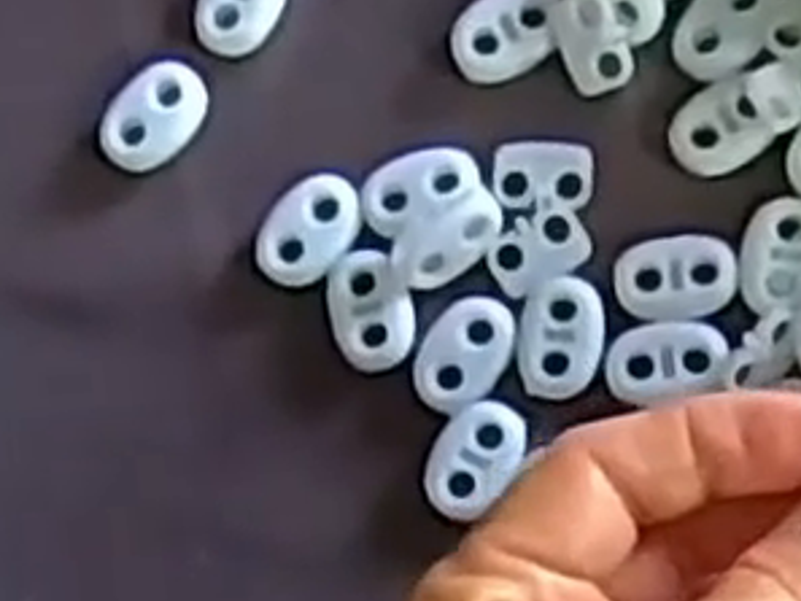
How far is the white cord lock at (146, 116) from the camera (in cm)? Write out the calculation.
Edge pixels: (195, 70), (112, 166)
Physical size ≈ 2.4 cm
Apparent size = √((195 − 112)² + (166 − 70)²) = 127 px
Focal length ≈ 1910 px
Depth = focal length × physical size / apparent size = 1910 × 2.4 / 127 = 36.1 cm
